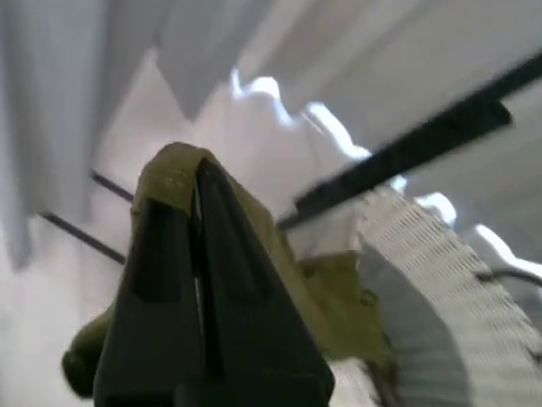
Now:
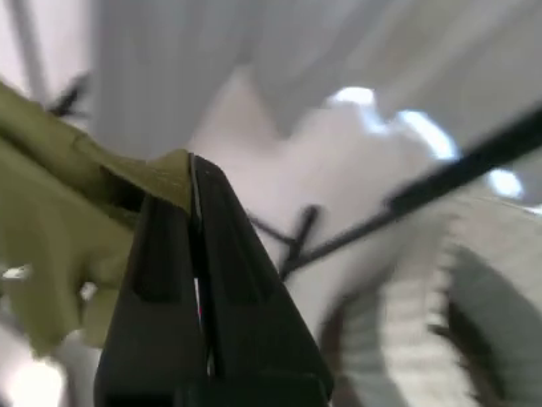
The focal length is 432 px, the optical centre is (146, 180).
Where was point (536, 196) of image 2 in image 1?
[422, 188]
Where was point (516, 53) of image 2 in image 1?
[411, 54]
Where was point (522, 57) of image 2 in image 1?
[417, 58]
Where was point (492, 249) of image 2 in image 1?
[391, 244]
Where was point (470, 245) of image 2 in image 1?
[372, 240]
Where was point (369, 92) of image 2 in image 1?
[275, 82]
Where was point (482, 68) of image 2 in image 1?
[382, 67]
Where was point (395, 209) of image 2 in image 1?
[306, 210]
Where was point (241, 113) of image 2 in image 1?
[153, 102]
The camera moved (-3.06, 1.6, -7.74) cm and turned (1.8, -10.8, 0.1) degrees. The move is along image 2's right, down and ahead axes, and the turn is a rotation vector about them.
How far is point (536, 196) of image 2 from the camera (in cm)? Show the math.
Match in image 1: (422, 188)
Lens distortion: too large to triangulate
Depth ~ 118.0 cm
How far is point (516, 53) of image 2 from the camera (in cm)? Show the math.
Match in image 1: (411, 54)
Lens distortion: too large to triangulate
Depth ~ 96.4 cm
